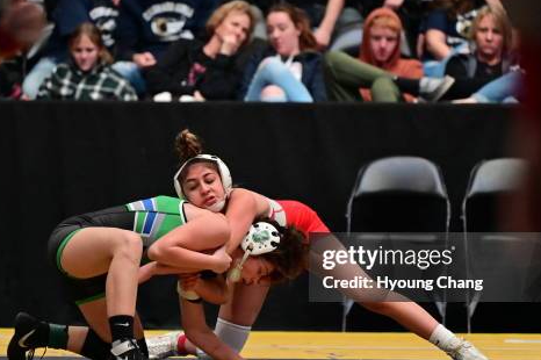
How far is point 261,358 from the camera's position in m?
13.6

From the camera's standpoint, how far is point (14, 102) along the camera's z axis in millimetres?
16332

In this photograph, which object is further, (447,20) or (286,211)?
(447,20)

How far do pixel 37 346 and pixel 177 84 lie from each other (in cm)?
531

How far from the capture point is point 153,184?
1638 cm

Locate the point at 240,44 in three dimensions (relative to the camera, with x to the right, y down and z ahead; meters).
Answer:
(-0.19, -0.87, 17.66)

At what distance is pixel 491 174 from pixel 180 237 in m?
4.72

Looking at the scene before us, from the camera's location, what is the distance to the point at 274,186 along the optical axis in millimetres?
16329

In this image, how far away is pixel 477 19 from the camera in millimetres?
17720

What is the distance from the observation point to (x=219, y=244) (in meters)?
11.8

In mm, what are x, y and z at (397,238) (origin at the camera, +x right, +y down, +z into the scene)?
(744, 343, 16069)

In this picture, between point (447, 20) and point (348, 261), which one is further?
point (447, 20)

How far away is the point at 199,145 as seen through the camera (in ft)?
43.2

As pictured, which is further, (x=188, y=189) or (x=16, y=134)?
(x=16, y=134)

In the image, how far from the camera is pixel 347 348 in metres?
14.4

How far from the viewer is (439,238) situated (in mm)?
15985

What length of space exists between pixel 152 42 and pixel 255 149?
100 inches

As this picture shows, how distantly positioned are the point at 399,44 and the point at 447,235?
7.16 feet

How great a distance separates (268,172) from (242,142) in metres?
0.25

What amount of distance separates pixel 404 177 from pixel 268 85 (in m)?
1.38

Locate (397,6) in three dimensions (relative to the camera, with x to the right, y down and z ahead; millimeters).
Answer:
(879, -1200, 18997)
